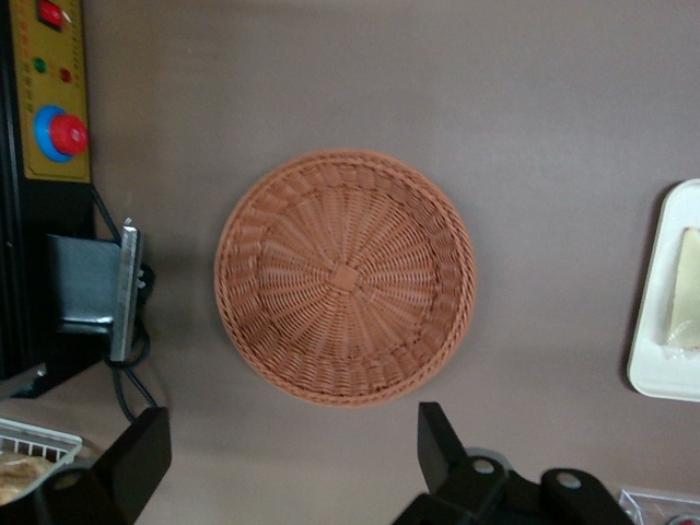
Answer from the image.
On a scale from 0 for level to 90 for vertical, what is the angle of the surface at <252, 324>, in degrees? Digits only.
55
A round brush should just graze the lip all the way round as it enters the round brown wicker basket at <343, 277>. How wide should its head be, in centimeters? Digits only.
27.6
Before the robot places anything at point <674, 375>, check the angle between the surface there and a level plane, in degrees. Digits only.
2
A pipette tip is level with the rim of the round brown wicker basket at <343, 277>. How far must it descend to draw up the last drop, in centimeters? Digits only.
4.7
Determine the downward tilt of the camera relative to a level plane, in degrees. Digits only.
81
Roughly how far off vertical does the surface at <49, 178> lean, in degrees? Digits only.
3
